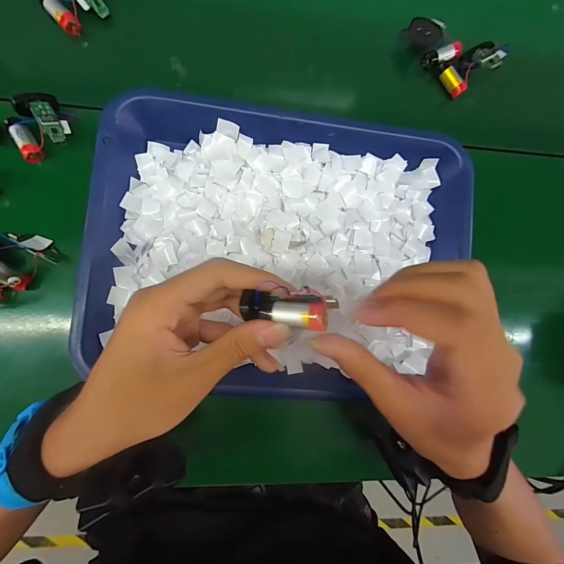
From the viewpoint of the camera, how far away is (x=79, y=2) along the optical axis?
0.912ft

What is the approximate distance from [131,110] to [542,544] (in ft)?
1.641

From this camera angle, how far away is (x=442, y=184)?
30.4 centimetres

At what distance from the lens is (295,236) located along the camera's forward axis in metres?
0.281

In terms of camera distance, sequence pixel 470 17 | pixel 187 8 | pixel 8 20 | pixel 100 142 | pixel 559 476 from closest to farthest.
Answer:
pixel 100 142 < pixel 559 476 < pixel 470 17 < pixel 8 20 < pixel 187 8

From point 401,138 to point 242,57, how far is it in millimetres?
995

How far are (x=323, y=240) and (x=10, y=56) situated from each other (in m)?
1.024

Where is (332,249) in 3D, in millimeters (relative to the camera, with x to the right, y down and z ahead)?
(47, -31, 285)

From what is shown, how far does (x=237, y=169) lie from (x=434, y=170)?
0.196 meters

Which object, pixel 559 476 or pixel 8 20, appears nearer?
pixel 559 476

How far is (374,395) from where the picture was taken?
169 millimetres

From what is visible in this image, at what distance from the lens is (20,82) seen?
81.3 cm

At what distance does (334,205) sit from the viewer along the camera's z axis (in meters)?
0.295

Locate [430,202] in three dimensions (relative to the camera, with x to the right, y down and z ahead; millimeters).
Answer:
(152, -82, 312)

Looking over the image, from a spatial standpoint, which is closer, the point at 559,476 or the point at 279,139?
the point at 279,139

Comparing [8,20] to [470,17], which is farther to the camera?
[8,20]

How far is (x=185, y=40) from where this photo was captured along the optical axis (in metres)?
0.954

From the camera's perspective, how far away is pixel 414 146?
11.52 inches

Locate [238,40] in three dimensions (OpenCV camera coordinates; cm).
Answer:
(-14.2, -79.2, 99.9)

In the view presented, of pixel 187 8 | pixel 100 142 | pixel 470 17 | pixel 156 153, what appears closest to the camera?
pixel 100 142

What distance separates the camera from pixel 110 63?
91.0 centimetres

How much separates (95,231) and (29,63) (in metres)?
0.923

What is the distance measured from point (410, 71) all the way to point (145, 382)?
1.356ft
